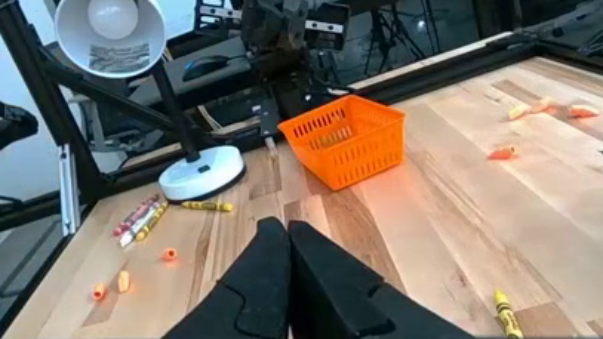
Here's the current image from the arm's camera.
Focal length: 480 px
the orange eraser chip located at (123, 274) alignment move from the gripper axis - 6 inches to the left; 10 inches down
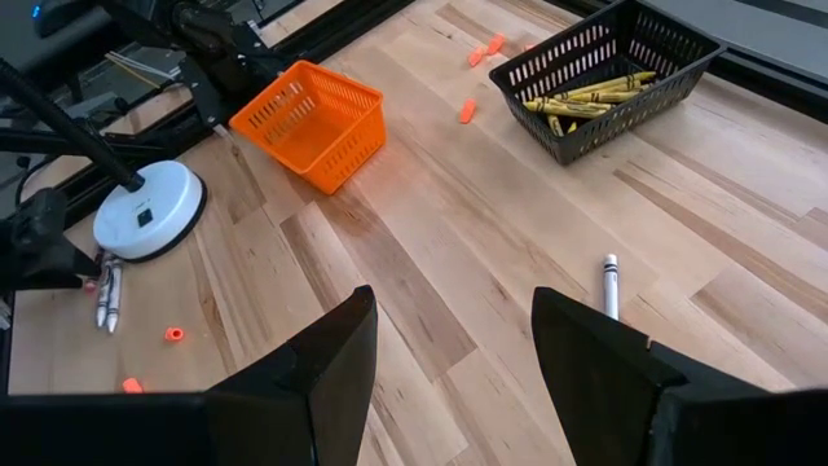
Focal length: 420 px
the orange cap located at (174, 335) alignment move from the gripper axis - 10 inches to the left; 7 inches down
